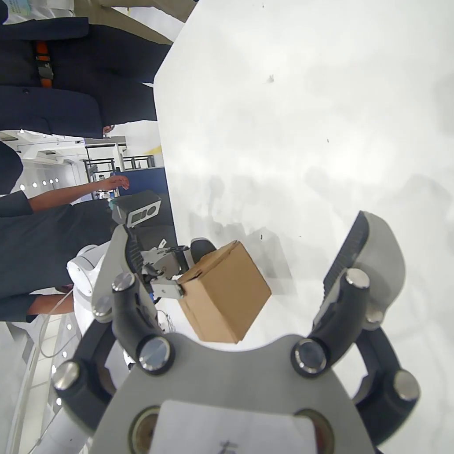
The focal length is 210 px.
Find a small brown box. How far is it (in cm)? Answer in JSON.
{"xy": [226, 290], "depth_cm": 24.2}
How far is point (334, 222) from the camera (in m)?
0.210
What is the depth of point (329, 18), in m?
0.174
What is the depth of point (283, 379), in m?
0.052
